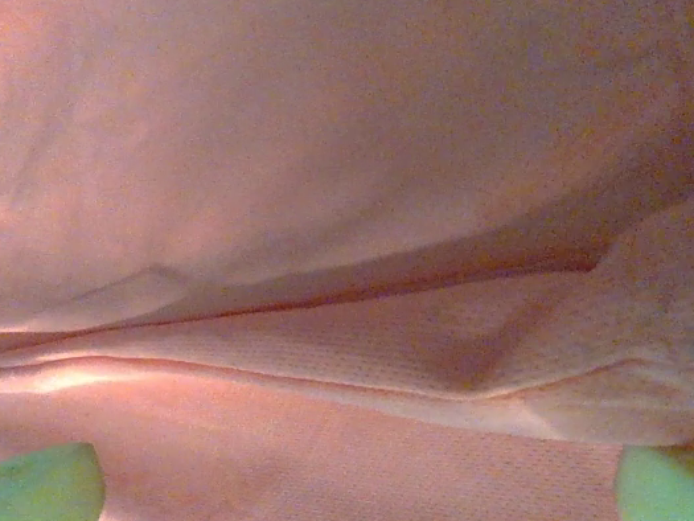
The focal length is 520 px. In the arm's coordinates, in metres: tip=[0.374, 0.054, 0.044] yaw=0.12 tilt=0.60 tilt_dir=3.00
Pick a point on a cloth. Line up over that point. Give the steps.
Cloth: at (354, 243)
Where the gripper would land: (411, 413)
Error right in the picture ~ -0.020 m
Error up in the picture ~ 0.033 m
Picture right, in the arm's axes = (cos(yaw), sin(yaw)) = (cos(0.12), sin(0.12)) = (0.993, 0.120)
Picture up, in the arm's axes = (-sin(yaw), cos(yaw)) = (-0.120, 0.993)
Move = error right * picture right + error up * picture up = -0.020 * (0.993, 0.120) + 0.033 * (-0.120, 0.993) = (-0.024, 0.030) m
Target = tip + move = (0.374, 0.054) + (-0.024, 0.030) = (0.350, 0.084) m
Distance to move = sqrt((-0.024)**2 + 0.030**2) = 0.038 m
Lined up to begin with (within 0.02 m)? 0.038 >= 0.02, so no
